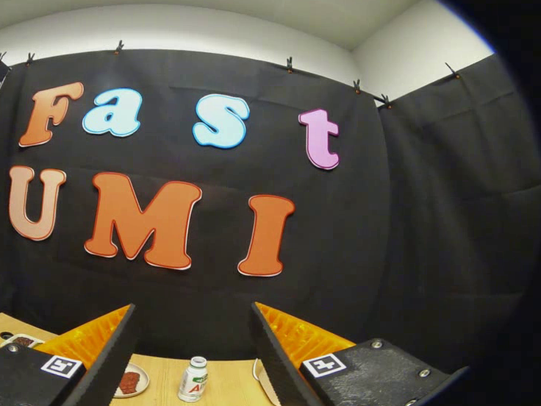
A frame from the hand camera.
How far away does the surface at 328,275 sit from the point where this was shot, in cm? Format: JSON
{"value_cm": 88.2}
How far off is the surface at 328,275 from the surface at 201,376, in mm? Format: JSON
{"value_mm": 630}
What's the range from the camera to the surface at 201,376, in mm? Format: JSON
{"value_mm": 376}
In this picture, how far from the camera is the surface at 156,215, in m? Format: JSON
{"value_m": 0.675}
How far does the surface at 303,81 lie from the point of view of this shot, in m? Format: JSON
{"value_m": 0.993}
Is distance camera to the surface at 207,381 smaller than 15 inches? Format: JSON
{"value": false}
